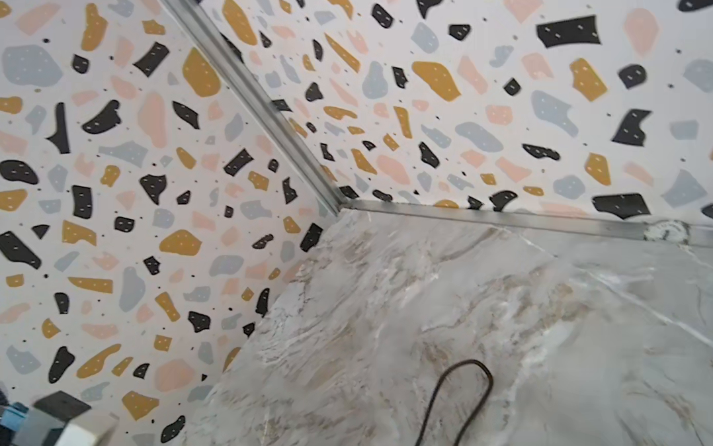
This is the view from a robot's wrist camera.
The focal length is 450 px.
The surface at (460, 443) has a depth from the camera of 40.3 centimetres.
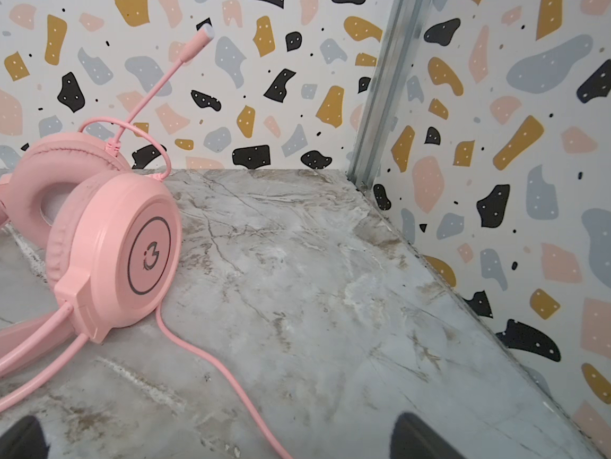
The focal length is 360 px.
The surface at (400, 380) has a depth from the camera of 26.9 centimetres.
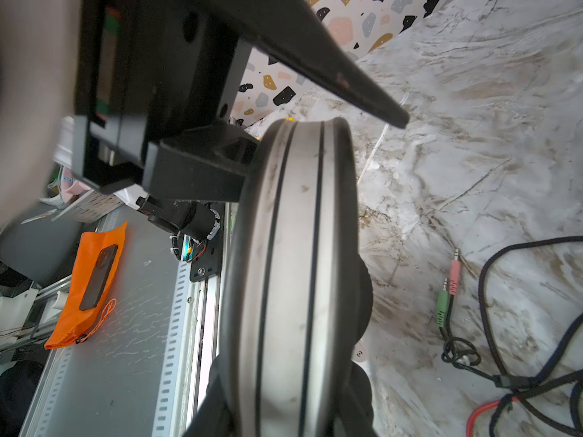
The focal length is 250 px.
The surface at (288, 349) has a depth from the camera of 5.8 centimetres.
